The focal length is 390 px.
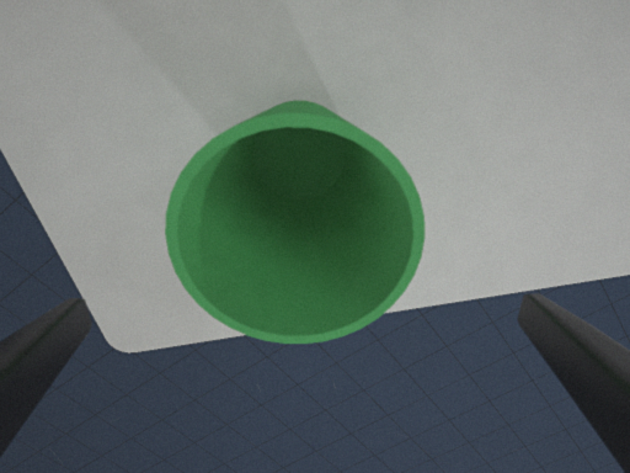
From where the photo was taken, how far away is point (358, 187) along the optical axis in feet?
0.498

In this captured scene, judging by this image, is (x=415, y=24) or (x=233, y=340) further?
(x=233, y=340)

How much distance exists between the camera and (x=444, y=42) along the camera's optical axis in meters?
0.158

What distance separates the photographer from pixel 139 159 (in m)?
0.176

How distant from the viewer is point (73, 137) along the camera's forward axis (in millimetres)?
171

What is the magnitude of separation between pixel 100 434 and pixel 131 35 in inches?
9.77

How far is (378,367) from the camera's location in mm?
242

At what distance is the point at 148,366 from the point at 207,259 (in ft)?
0.514

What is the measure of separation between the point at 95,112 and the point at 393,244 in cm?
13.8

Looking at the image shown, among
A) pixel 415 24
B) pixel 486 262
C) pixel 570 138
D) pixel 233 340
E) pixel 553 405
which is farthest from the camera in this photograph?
pixel 553 405

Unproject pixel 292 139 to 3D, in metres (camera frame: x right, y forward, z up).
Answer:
(-0.010, 0.170, 0.042)

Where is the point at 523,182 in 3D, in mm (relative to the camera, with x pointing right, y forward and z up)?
(98, 186, 25)

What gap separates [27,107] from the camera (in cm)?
16.5

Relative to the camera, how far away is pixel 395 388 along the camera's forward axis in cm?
25.1

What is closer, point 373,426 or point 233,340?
point 233,340

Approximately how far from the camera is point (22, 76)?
160 millimetres

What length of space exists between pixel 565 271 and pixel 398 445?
163mm
